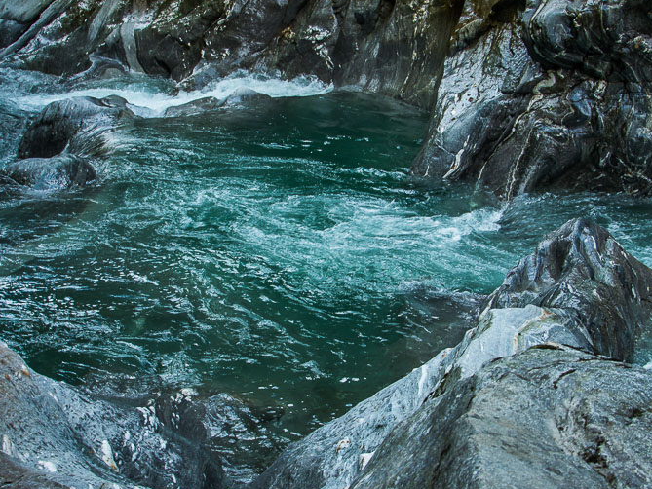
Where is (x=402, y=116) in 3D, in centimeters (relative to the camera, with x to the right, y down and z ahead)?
(121, -202, 1225)

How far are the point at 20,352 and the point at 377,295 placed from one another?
2887mm

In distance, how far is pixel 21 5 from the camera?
17542 millimetres

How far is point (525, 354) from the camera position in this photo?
2.46 metres

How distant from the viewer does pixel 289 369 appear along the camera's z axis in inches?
222

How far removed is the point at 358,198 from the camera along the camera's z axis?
9076mm

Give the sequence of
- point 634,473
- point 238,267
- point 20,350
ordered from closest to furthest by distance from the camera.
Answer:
point 634,473 → point 20,350 → point 238,267

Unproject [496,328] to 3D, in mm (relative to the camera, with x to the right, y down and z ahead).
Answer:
(874, 432, 3917)

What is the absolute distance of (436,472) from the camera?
180 centimetres

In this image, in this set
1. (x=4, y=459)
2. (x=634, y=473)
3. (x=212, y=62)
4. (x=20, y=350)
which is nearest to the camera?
(x=634, y=473)

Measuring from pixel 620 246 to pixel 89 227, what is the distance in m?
5.15

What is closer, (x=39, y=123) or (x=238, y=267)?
(x=238, y=267)

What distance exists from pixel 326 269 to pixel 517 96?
12.4ft

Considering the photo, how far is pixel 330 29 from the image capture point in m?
14.4

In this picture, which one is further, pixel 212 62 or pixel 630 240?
pixel 212 62

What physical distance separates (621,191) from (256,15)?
8.53 m

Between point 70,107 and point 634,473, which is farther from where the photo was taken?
point 70,107

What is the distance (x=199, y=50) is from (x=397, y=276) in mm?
9407

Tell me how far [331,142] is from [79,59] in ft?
23.8

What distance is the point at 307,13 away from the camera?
14.8 meters

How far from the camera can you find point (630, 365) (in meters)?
2.20

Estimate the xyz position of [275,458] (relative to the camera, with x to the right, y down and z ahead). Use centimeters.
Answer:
(-30, 129, 460)

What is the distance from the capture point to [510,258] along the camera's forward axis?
7.42 m
